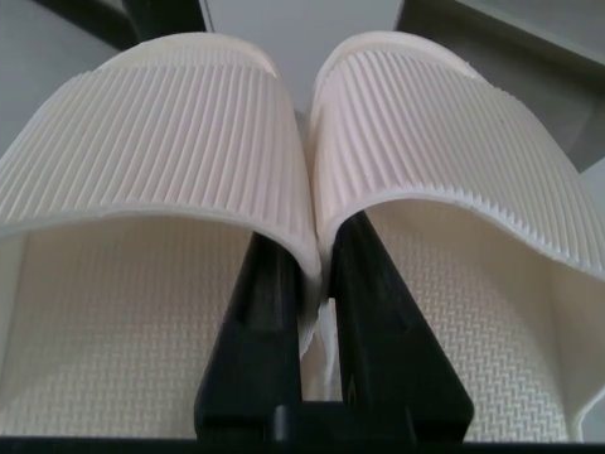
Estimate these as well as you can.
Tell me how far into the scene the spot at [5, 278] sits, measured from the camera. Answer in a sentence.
Its depth is about 12.3 centimeters.

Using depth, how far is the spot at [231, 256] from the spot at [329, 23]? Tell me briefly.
Roughly 44.5 centimeters in a straight line.

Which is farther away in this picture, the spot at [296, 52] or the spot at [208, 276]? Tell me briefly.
The spot at [296, 52], I'd say.

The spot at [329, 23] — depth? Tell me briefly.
Around 49.8 centimeters.

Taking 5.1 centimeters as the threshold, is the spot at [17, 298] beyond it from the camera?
Yes.

